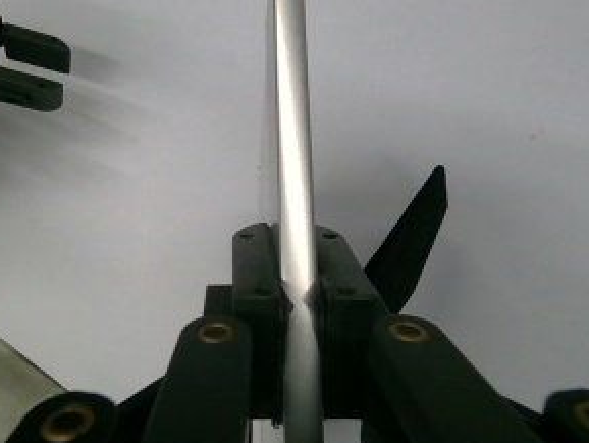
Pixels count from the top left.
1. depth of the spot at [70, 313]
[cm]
approximately 28.8 centimeters
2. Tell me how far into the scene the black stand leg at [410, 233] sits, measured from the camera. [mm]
approximately 246 millimeters
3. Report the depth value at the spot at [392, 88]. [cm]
approximately 27.6 centimeters
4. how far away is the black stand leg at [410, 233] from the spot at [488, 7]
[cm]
approximately 14.6 centimeters
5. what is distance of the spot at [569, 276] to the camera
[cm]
approximately 23.1 centimeters
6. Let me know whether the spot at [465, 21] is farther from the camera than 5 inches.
yes
